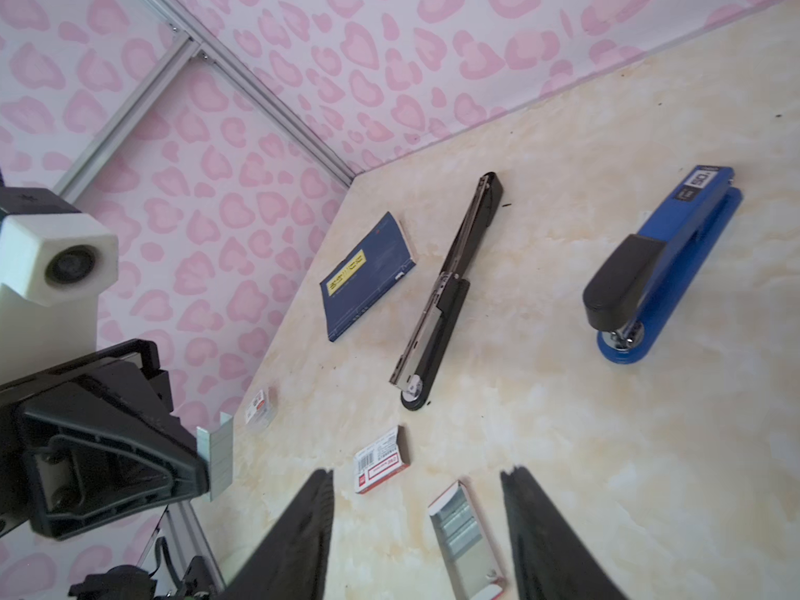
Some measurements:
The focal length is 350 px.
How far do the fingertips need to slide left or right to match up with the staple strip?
Left: 8.8 cm.
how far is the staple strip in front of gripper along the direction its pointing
About 4.7 cm.
